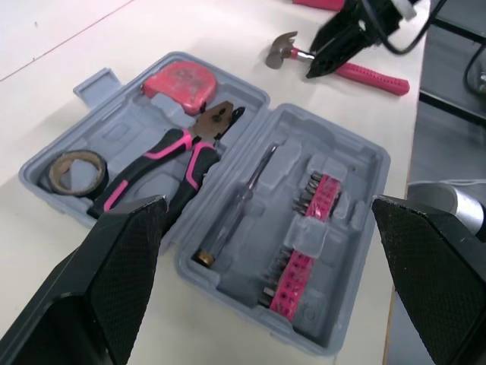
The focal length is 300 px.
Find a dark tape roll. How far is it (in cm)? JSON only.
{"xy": [59, 166], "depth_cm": 22.2}
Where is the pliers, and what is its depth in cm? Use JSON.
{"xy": [200, 137], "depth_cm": 25.5}
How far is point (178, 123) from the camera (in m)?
0.263
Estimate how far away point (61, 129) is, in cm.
24.9
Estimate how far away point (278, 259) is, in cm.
21.3
